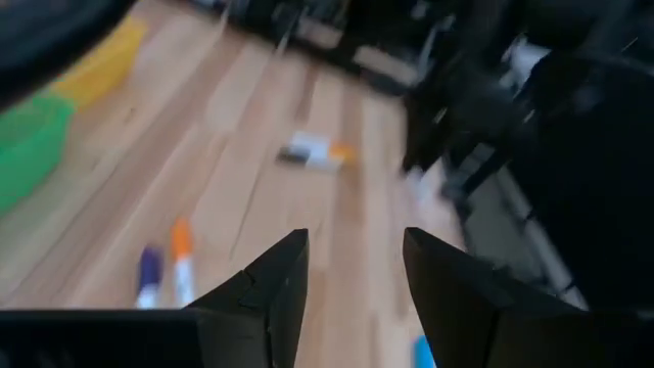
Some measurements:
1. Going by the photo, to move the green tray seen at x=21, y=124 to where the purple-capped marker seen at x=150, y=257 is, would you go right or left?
right
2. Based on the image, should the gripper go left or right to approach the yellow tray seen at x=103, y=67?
left
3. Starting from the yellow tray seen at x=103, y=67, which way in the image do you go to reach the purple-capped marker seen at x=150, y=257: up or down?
down
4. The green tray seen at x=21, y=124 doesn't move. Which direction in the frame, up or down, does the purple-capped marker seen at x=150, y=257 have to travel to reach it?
up
